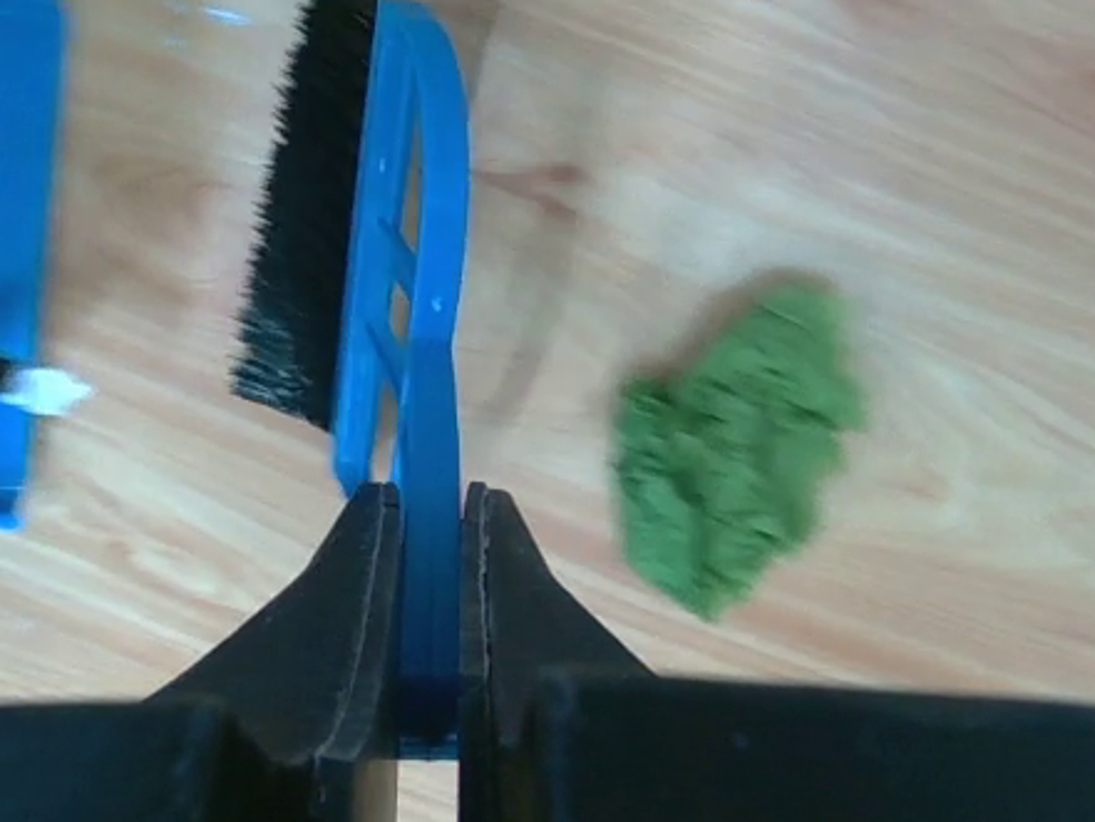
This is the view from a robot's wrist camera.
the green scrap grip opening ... 0.061 m
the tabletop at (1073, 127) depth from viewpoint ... 0.208 m
